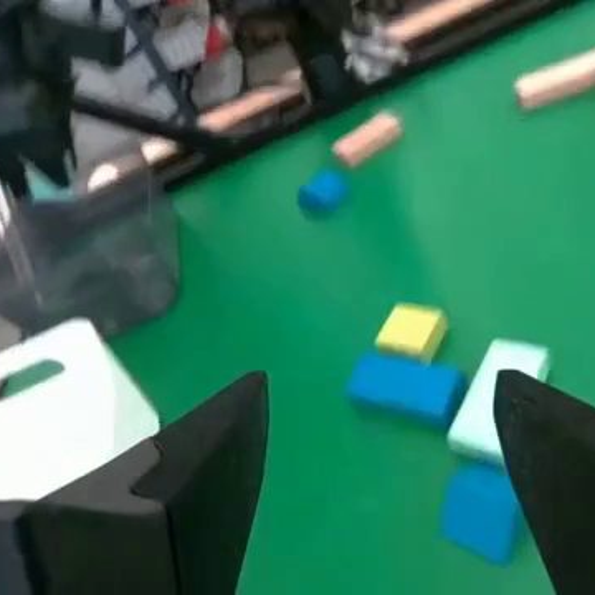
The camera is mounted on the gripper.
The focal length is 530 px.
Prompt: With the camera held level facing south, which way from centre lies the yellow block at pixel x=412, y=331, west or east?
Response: West

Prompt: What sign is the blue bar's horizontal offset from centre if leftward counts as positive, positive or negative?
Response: Negative

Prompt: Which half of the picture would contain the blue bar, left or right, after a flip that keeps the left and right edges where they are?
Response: Right

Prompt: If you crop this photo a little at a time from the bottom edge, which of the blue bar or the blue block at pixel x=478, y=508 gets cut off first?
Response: The blue block

